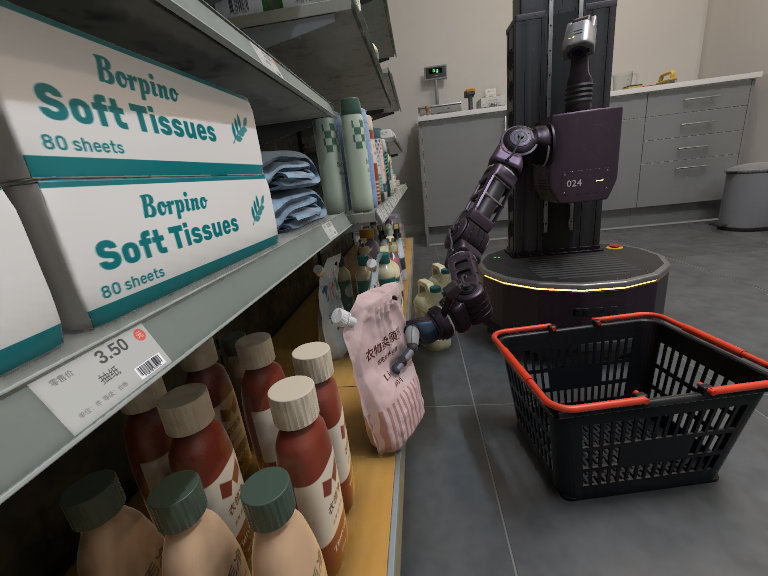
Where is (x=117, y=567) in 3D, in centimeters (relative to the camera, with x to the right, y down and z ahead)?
(-22.8, 23.9, 30.2)

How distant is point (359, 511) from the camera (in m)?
0.474

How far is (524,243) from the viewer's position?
115.6 centimetres

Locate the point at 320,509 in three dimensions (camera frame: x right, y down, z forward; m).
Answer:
(-0.065, 0.227, 0.362)

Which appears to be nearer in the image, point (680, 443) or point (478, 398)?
point (680, 443)

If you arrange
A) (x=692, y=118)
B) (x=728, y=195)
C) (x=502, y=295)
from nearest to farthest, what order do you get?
(x=502, y=295) < (x=728, y=195) < (x=692, y=118)

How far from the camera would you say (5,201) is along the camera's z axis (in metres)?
0.141

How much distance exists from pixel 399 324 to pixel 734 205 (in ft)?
8.654

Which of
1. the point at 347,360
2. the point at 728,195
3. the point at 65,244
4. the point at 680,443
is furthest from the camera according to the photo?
the point at 728,195

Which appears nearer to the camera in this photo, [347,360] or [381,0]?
[347,360]

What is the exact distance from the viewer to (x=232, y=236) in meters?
0.297

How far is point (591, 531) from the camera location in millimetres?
539

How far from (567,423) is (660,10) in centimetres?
352.9

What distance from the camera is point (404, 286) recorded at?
140.6cm

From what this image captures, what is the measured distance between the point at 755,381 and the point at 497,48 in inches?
118.63

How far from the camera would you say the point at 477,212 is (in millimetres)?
859

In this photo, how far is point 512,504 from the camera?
596 millimetres

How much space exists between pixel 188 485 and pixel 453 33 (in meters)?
3.347

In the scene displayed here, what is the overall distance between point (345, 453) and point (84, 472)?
0.368 meters

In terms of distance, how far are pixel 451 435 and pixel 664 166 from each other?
2652 mm

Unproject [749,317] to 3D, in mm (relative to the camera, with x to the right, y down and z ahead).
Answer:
(1158, 93, 1119)

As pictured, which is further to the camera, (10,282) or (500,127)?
(500,127)

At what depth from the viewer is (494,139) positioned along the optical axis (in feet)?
7.992
